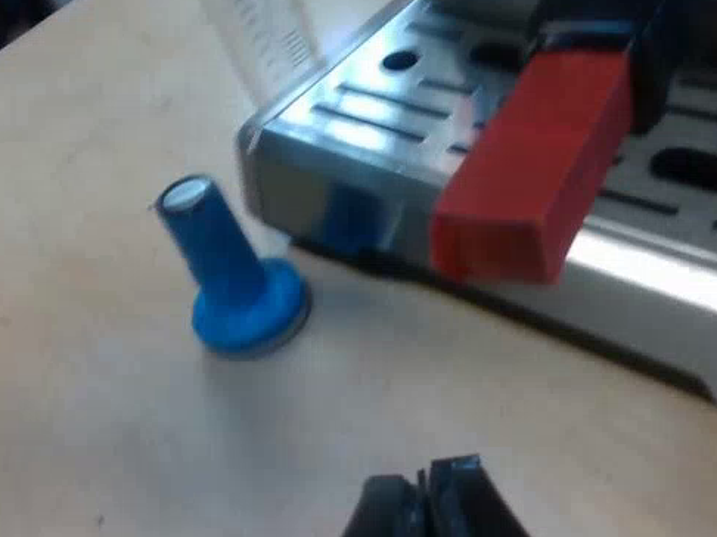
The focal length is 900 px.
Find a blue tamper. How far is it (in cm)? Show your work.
Location: (230, 279)
Endpoints: (155, 205), (282, 341)
Apparent span = sqrt((282 - 155)**2 + (341 - 205)**2) = 186 px
Actual span ~ 7.4 cm
Distance from the camera = focal length * actual span / apparent span = 900 * 7.4 / 186 = 35.8 cm
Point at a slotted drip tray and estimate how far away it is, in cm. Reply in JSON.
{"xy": [700, 279], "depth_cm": 26.9}
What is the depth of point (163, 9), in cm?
64.8
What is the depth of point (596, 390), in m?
0.320
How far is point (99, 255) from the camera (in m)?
0.462
